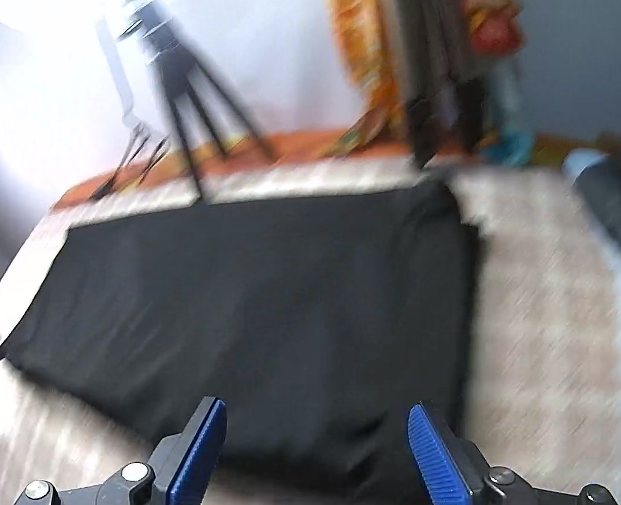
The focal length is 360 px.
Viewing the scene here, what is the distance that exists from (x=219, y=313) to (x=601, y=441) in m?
0.241

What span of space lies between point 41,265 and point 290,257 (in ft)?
1.480

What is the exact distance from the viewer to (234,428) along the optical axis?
0.162 metres

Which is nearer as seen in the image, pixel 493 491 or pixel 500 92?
pixel 493 491

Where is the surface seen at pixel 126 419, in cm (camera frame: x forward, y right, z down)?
(18.8, -11.8, 10.1)

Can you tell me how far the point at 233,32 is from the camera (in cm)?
31.3

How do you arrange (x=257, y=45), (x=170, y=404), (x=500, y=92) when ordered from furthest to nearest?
(x=257, y=45)
(x=500, y=92)
(x=170, y=404)

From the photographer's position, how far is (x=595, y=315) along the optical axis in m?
0.158

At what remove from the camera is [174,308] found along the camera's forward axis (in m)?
0.250

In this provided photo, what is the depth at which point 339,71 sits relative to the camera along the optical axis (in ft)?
1.048

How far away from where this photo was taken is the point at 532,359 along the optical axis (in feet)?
0.514

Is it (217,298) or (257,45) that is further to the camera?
(257,45)

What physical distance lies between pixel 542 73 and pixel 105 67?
0.480 m

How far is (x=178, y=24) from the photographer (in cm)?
31.1

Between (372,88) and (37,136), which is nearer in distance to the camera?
(372,88)

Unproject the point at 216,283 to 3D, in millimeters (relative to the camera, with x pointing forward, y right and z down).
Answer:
(251, -67, 22)

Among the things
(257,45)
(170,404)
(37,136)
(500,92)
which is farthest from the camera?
(37,136)

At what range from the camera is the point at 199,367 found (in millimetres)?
200

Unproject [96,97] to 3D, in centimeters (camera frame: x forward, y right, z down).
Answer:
(40.5, -29.6, -22.9)

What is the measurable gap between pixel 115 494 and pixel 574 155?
0.336 metres

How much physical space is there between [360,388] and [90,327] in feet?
0.858

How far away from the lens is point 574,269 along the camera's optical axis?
180mm

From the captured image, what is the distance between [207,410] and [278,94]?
0.345 metres
